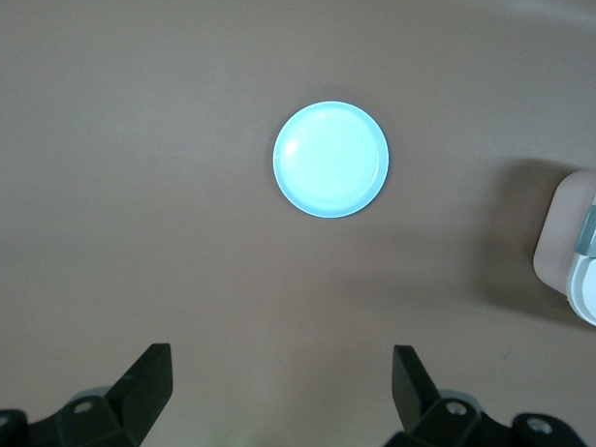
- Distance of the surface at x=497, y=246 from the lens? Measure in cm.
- roughly 62.5 cm
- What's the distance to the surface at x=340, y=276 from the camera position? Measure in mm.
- roughly 646 mm
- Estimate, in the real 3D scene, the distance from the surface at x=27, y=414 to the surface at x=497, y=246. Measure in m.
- roughly 0.908 m
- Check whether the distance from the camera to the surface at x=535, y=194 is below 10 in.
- no
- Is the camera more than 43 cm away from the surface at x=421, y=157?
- yes
